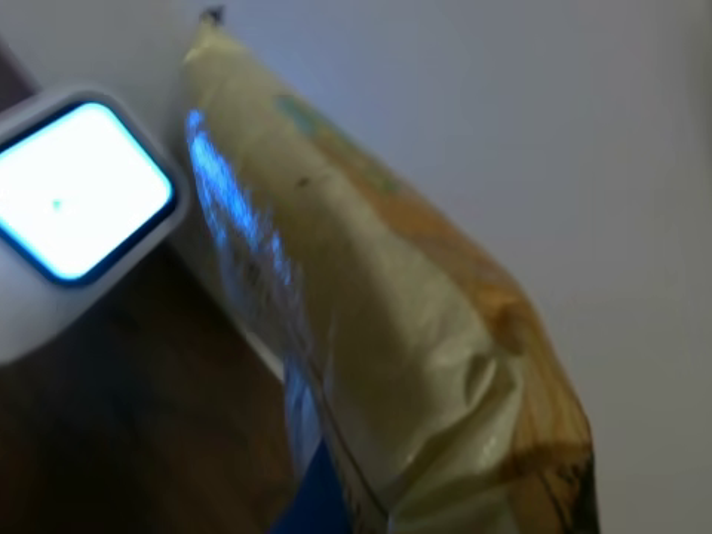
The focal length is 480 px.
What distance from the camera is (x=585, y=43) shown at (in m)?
0.231

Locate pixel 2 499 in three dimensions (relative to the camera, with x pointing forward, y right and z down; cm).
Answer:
(24.4, -17.2, 11.3)

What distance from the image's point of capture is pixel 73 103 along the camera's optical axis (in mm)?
237

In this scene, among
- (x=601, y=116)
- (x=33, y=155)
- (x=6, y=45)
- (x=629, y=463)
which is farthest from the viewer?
(x=629, y=463)

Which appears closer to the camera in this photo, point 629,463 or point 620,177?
point 620,177

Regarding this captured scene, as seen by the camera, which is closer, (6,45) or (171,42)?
(171,42)

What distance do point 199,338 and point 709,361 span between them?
1.231 feet

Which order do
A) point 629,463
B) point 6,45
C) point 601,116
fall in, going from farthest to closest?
point 629,463 → point 6,45 → point 601,116

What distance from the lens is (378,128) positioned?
273mm

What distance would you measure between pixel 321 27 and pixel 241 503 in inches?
12.77

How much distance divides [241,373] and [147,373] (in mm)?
83

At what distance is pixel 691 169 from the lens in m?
0.256

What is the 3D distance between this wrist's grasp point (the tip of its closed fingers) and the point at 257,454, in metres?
0.320

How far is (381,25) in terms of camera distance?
243mm

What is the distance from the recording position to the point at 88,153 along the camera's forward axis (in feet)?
0.787

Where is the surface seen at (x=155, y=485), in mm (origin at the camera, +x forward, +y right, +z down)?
(308, -126, 137)

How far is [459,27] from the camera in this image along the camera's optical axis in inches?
9.31

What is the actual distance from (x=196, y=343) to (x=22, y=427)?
0.402 ft

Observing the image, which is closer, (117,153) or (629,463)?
(117,153)

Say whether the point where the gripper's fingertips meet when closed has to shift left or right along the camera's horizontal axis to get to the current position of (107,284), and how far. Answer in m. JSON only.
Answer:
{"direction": "left", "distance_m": 0.126}

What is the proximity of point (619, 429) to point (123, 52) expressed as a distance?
1.462ft

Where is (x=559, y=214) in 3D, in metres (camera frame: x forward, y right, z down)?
(0.282, 0.123, -0.032)

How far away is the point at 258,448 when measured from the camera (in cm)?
38.6

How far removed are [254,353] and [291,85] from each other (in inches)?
9.05

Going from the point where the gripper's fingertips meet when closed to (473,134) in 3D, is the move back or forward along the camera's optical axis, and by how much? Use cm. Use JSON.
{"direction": "forward", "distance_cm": 17.0}

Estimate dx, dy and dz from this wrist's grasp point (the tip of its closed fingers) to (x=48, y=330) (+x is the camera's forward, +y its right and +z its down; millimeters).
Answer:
(129, -144, -6)

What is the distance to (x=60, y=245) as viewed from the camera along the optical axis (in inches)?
9.09
